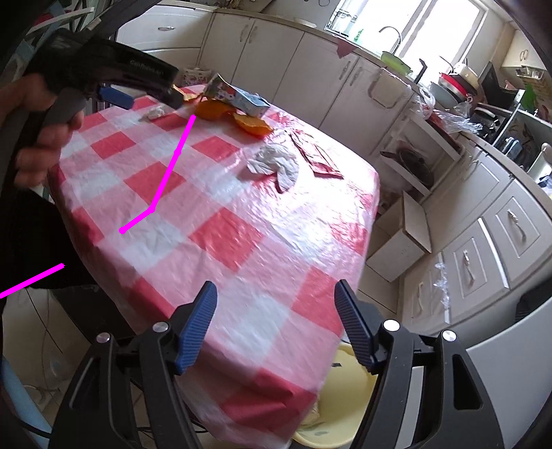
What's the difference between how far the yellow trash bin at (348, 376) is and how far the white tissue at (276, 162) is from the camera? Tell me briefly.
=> 8.2 cm behind.
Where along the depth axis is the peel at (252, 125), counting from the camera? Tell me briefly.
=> Maybe 33.3 cm.
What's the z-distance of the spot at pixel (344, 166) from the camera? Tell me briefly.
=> It's roughly 41.0 cm from the lens.
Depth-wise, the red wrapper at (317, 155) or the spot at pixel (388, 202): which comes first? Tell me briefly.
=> The red wrapper at (317, 155) is the nearer one.
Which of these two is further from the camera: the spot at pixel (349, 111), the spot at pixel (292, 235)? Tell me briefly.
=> The farther one is the spot at pixel (349, 111).
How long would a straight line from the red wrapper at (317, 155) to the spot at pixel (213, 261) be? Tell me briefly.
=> I get 30.2 cm.
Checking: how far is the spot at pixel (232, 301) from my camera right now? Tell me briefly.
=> I'd estimate 16.4 cm.
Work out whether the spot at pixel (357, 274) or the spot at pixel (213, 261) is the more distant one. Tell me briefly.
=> The spot at pixel (357, 274) sits farther back.
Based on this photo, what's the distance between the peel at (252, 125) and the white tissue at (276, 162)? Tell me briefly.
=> Approximately 9.6 cm.
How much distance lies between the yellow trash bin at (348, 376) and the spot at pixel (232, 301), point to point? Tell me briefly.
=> About 41.0 cm apart.
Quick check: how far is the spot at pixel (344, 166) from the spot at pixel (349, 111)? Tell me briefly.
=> Roughly 97.3 cm.
